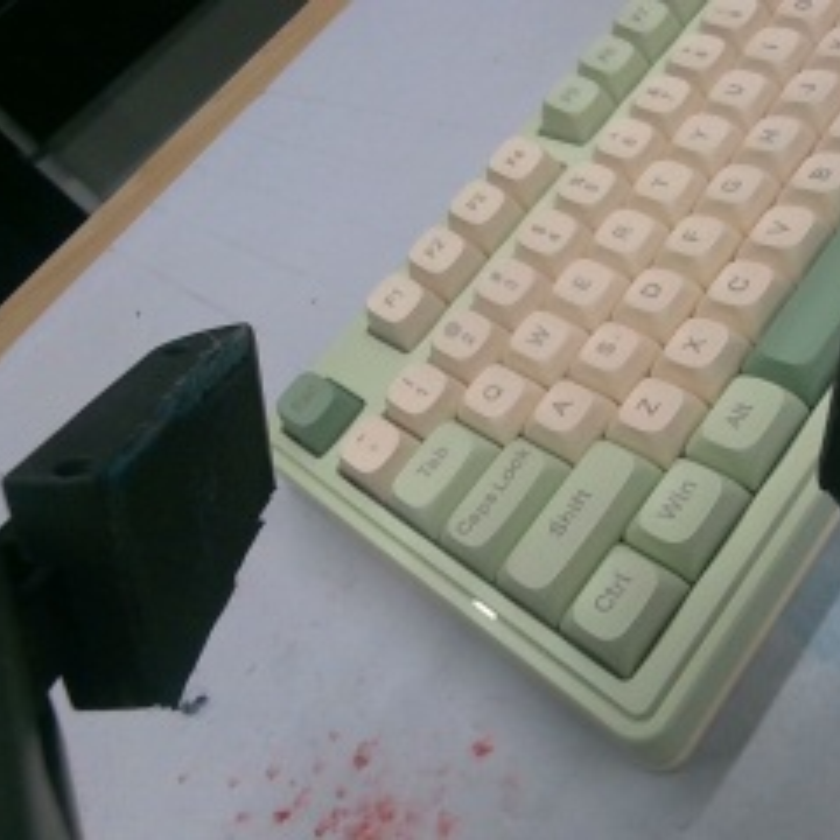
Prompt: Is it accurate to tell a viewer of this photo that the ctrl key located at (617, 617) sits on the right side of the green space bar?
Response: no

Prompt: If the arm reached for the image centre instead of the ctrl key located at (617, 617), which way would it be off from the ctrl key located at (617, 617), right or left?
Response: left

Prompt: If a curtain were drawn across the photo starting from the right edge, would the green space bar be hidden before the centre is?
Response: yes

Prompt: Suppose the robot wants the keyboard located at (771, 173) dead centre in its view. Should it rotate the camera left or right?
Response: right

